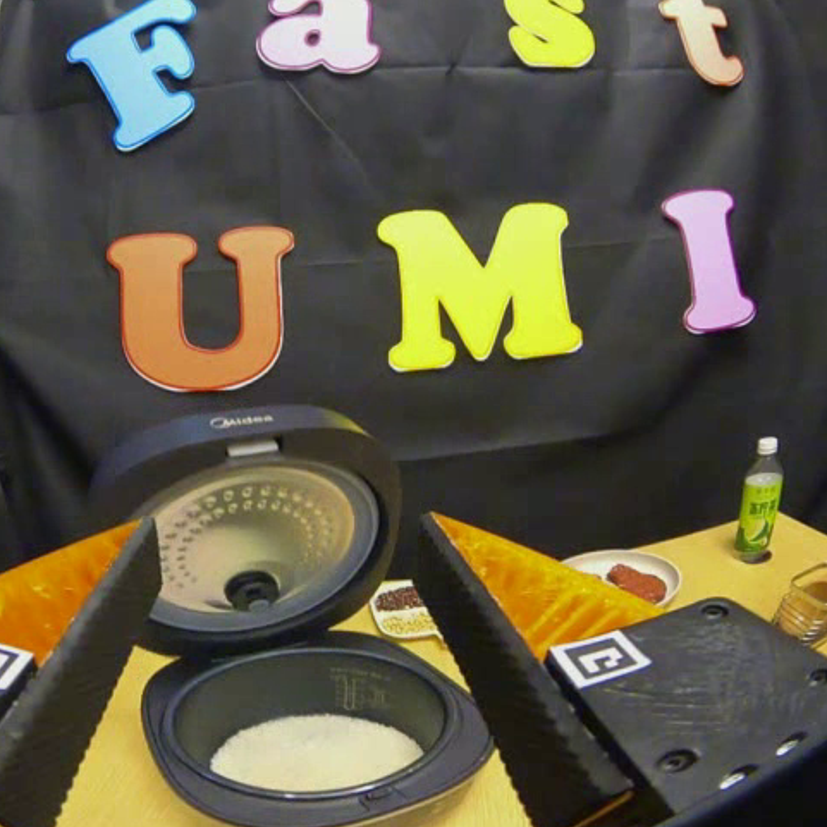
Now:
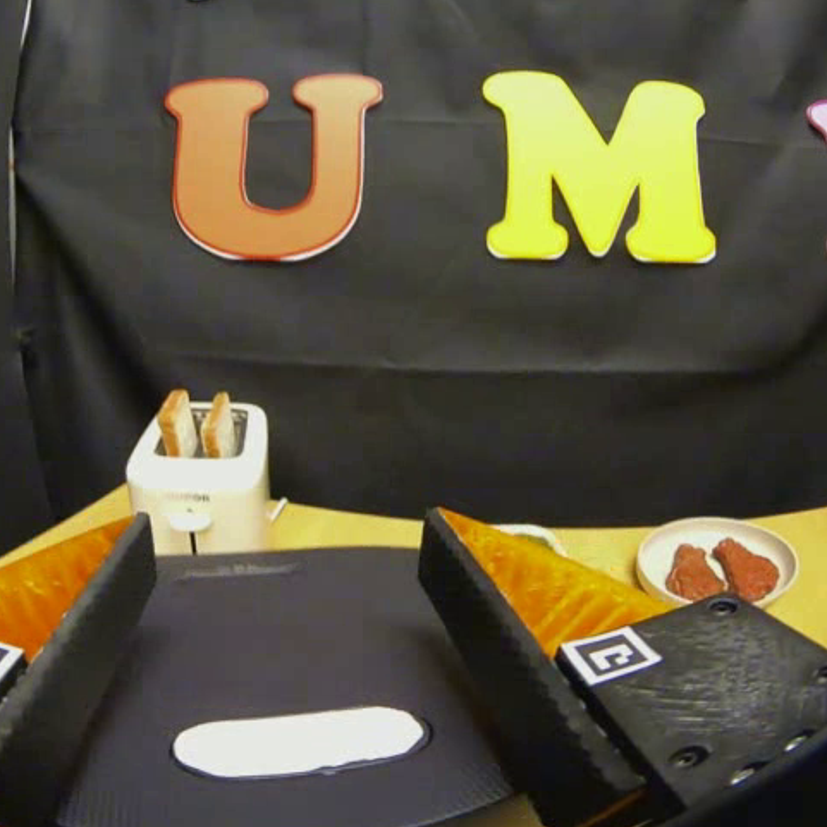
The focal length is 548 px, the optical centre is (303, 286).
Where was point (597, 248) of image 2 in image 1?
[480, 354]
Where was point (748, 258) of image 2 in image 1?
[614, 340]
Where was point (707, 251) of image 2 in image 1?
[574, 343]
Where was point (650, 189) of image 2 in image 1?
[522, 300]
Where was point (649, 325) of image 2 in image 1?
[532, 407]
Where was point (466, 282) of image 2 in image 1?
[374, 392]
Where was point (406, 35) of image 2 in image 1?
[310, 183]
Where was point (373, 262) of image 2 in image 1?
[295, 382]
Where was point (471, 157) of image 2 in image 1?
[371, 290]
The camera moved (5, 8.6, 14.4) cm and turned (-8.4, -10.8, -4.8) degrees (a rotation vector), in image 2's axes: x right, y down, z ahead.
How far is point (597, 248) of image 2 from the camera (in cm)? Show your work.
Match in image 1: (480, 354)
Lens distortion: too large to triangulate
Depth by eye ≈ 60.9 cm
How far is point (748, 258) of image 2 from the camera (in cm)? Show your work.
Match in image 1: (614, 340)
Lens distortion: too large to triangulate
Depth by eye ≈ 55.7 cm
